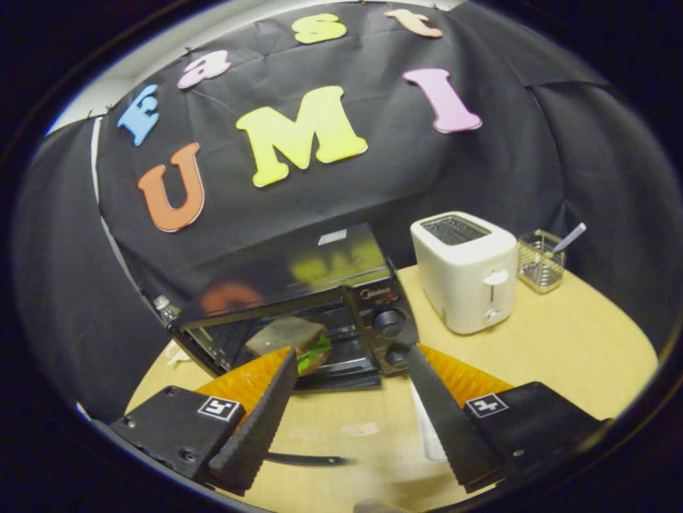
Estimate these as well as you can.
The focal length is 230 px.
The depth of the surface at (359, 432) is 0.22 m.
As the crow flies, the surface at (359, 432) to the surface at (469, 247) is 0.33 m.
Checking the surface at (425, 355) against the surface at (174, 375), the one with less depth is the surface at (425, 355).
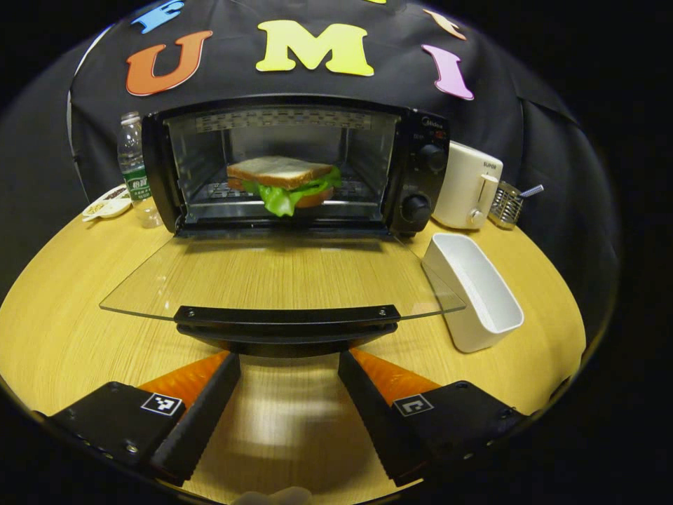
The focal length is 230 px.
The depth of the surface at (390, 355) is 0.16 m.
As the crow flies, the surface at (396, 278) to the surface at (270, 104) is 0.23 m.
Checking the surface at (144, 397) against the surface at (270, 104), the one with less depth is the surface at (144, 397).
